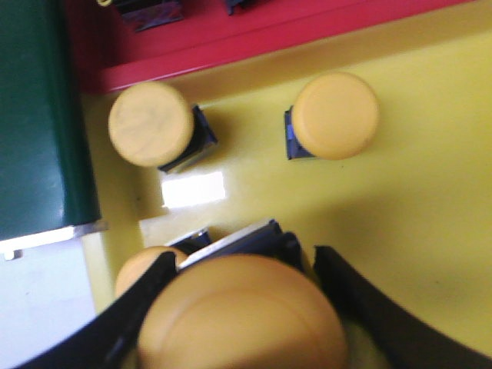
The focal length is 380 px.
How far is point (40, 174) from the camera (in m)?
0.18
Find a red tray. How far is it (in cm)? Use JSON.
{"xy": [117, 58], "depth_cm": 24.8}
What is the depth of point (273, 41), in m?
0.21
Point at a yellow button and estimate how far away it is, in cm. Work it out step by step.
Location: (335, 111)
Opposite edges: (292, 115), (378, 115)
Apparent size = 378 − 292 = 86 px
Physical size ≈ 3.8 cm
Depth = focal length × physical size / apparent size = 380 × 3.8 / 86 = 16.8 cm
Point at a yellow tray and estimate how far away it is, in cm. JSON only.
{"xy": [403, 207], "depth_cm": 23.8}
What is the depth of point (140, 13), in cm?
22.7
